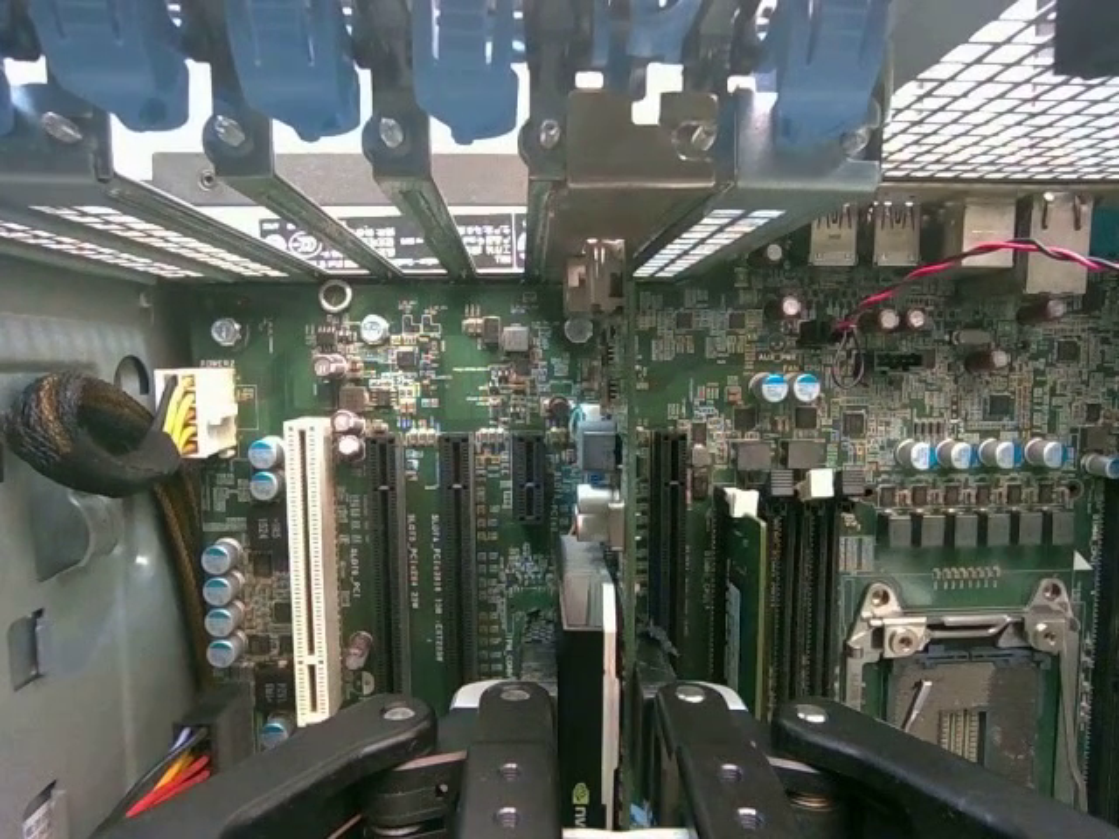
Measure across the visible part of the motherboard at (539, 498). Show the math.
Actual size ≈ 27.7 cm
Endpoints: (203, 474), (1103, 539)
Size in pixels = √((1103 − 203)² + (539 − 474)²) = 902 px
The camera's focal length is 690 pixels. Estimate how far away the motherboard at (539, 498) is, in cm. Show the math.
Distance = focal length × actual size / size in pixels = 690 × 27.7 / 902 = 21.2 cm
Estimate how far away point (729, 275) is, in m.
0.202
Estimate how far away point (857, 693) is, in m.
0.213
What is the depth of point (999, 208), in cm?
17.6
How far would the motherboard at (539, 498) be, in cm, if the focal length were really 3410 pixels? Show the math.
Distance = focal length × actual size / size in pixels = 3410 × 27.7 / 902 = 104.7 cm
